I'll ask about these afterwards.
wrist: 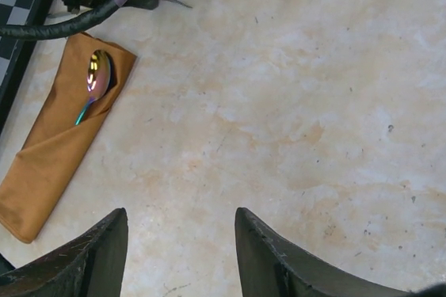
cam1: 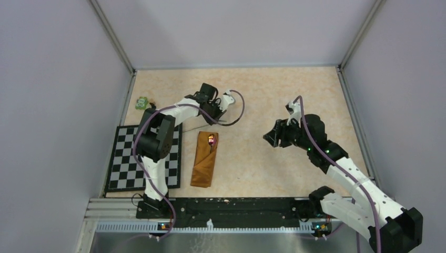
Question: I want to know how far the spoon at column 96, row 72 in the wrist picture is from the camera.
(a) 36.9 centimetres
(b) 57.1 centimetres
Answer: a

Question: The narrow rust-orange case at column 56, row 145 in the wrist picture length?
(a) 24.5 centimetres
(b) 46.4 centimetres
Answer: a

